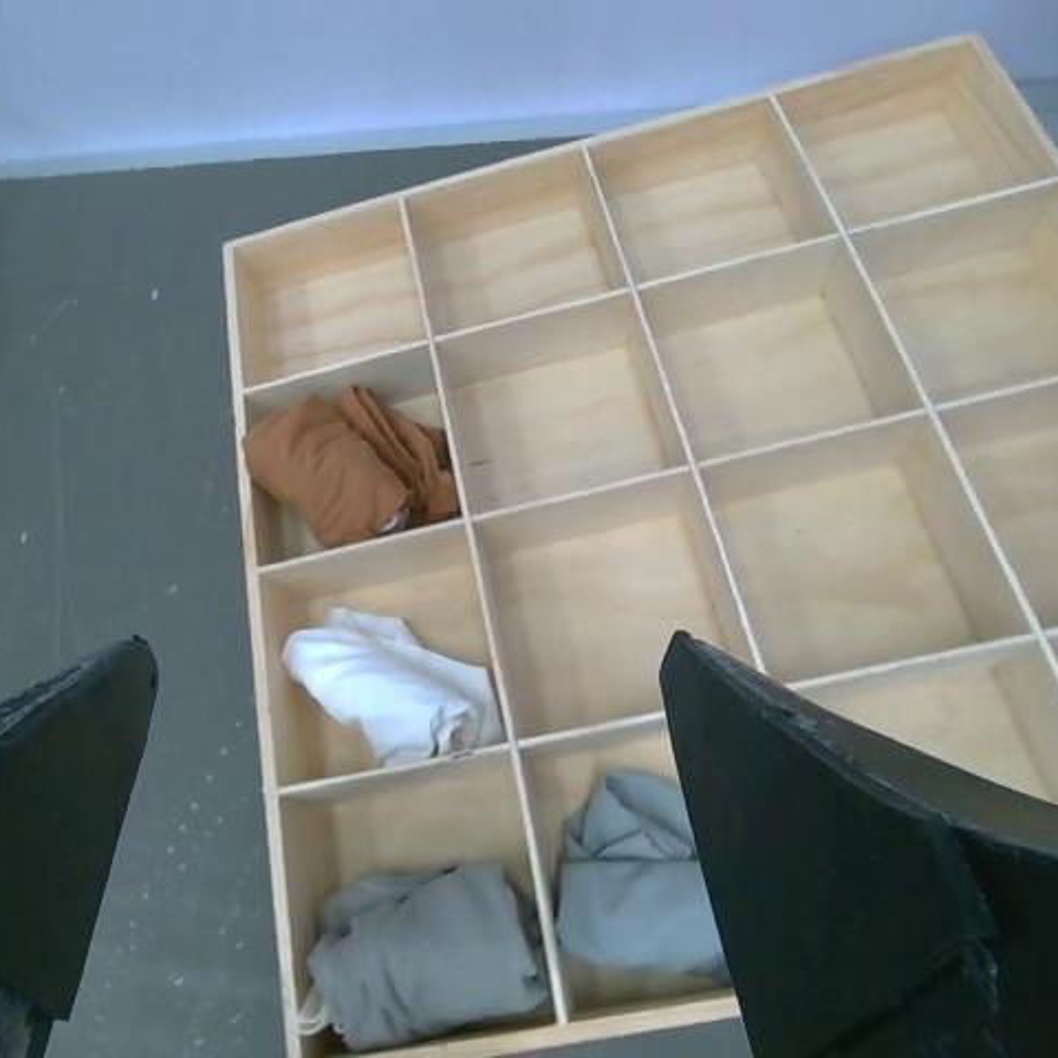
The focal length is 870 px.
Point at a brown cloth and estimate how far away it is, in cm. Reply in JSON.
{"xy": [305, 452], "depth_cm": 43.8}
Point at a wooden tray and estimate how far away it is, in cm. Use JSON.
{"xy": [774, 364], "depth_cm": 46.8}
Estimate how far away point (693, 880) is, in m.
0.354
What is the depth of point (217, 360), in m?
0.554
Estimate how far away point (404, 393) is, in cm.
49.1
